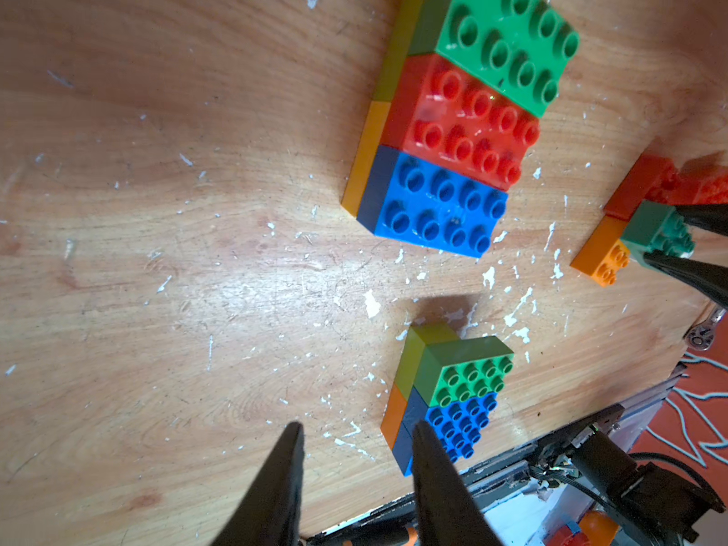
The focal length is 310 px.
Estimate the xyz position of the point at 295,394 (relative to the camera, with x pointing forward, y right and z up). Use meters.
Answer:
(0.198, -0.044, -0.073)

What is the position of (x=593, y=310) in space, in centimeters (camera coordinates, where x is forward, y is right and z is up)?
(32.6, 23.9, -3.7)

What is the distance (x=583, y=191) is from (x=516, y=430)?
0.891 ft

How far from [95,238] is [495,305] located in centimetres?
25.0

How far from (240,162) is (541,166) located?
186 mm

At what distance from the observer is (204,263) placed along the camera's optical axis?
139mm

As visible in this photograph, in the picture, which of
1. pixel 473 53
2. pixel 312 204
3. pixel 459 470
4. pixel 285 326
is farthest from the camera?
pixel 459 470

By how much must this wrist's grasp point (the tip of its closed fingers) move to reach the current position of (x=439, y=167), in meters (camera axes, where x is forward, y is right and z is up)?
(0.027, 0.032, 0.088)

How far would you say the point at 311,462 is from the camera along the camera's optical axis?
0.235 meters

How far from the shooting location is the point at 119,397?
0.149 metres

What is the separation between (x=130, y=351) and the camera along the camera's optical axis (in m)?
0.142

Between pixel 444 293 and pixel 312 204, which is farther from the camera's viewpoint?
pixel 444 293

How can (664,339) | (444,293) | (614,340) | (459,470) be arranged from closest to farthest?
(444,293)
(459,470)
(614,340)
(664,339)

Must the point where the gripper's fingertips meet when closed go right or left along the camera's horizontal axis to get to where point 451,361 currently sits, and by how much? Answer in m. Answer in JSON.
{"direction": "right", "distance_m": 0.056}

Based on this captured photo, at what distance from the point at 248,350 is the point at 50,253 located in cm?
9.1

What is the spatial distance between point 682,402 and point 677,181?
1.949ft

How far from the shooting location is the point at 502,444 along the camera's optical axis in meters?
0.374

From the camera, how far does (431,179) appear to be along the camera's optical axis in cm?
12.3

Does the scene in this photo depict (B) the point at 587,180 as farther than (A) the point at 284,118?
Yes

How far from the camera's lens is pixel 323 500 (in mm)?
264

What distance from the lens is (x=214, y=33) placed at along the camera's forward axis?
105mm

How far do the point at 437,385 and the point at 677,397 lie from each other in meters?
0.727

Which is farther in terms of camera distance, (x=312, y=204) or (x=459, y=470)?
(x=459, y=470)

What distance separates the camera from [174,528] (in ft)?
0.670

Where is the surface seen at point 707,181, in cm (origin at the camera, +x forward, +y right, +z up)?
(27.2, 30.0, 7.5)

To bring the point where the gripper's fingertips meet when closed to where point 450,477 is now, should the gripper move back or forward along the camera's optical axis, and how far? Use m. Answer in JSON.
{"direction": "back", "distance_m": 0.022}

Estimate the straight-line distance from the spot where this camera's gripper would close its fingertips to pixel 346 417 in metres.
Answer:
0.143
